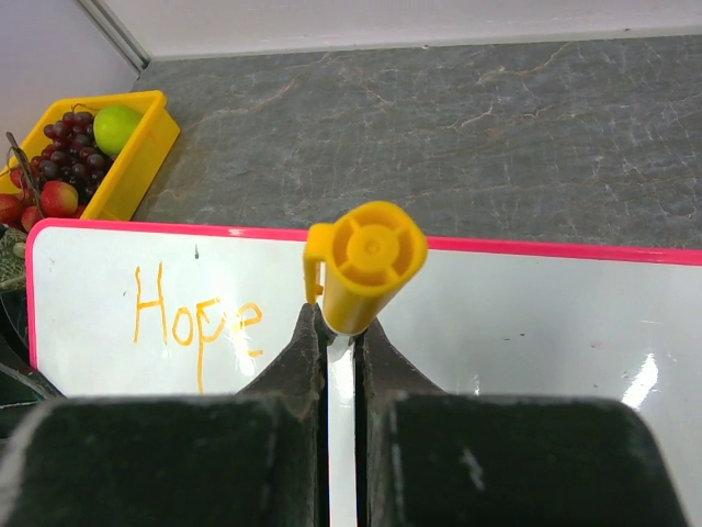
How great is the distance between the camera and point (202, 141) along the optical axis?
1.961ft

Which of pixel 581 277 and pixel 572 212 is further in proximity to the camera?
pixel 572 212

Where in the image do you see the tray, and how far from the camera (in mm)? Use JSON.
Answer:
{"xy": [137, 154], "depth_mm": 553}

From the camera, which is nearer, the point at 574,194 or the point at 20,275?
the point at 574,194

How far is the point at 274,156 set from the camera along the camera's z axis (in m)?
0.532

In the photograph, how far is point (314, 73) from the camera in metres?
0.586

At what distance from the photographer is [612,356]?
16.9 cm

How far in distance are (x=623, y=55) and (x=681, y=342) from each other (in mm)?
399

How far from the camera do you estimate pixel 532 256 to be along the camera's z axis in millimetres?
174

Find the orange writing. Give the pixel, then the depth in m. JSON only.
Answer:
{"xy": [199, 323], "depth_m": 0.240}

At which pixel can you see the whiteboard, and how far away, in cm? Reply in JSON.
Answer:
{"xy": [527, 331], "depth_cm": 17.9}

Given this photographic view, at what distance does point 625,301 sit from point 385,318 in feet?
0.321

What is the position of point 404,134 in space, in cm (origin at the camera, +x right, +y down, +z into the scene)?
(6.1, -14.6, 48.1)

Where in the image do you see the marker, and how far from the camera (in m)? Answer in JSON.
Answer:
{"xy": [364, 262], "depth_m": 0.059}

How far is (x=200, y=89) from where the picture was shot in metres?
0.663

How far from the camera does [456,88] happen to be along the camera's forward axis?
488 mm

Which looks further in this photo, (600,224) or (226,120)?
(226,120)

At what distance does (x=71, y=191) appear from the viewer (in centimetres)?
53.0

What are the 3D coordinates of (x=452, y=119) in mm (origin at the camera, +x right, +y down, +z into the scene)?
(113, -159, 469)

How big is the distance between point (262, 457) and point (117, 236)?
0.260 metres

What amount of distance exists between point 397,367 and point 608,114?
0.429 metres
